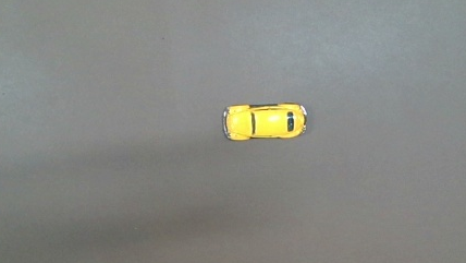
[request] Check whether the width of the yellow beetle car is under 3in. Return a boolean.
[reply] True
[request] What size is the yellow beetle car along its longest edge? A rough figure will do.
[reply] ~4in.
